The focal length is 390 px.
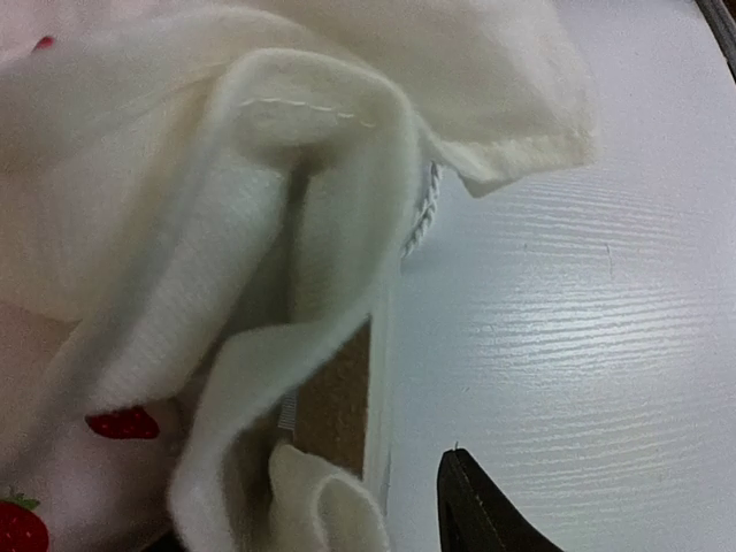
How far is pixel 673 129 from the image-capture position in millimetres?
176

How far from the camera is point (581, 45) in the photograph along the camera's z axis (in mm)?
197

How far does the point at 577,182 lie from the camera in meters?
0.181

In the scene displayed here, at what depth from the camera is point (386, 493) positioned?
0.166m

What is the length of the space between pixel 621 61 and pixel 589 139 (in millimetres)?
78

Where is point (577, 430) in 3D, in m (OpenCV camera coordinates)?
(0.106, 0.078, 0.158)

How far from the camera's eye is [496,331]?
0.572 feet

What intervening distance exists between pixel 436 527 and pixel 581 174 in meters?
0.195

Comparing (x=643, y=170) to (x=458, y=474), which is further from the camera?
(x=643, y=170)

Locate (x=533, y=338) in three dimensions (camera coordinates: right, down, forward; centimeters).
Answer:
(8.3, 3.3, 17.0)

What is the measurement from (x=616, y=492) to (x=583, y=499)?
20 millimetres

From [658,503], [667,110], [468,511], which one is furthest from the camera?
[667,110]

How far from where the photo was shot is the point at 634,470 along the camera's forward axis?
0.147 meters

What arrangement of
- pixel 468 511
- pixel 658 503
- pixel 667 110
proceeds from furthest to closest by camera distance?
pixel 667 110
pixel 658 503
pixel 468 511

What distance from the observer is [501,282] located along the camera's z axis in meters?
0.178

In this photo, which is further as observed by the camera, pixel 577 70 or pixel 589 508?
pixel 577 70

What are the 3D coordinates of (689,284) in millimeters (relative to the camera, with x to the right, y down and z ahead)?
(180, 8, 159)

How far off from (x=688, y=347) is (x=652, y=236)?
0.064 metres

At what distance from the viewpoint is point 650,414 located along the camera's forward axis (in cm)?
15.1

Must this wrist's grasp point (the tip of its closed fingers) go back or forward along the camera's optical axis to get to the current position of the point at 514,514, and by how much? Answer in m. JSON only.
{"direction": "back", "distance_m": 0.031}

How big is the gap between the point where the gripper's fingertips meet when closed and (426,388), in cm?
8.8

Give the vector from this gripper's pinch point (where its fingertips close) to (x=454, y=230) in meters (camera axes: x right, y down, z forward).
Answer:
(0.048, -0.072, 0.094)

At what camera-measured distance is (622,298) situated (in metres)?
0.166

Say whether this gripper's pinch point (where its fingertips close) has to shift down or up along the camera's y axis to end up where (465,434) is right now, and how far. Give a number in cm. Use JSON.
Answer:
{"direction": "down", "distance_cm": 2.4}

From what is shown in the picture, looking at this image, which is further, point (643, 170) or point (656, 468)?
point (643, 170)

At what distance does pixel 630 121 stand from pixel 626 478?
19.9 centimetres

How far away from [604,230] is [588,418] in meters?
0.094
